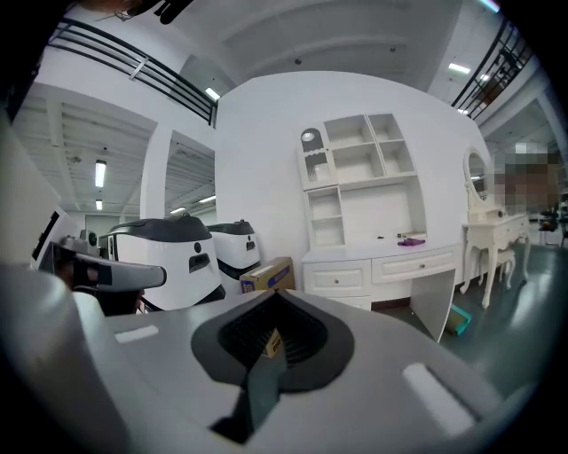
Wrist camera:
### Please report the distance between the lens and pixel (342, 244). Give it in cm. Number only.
112.6

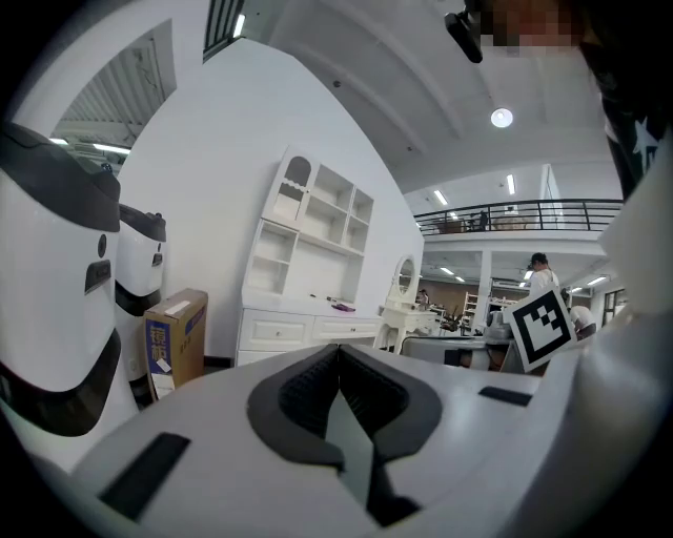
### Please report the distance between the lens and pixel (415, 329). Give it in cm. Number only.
191.5

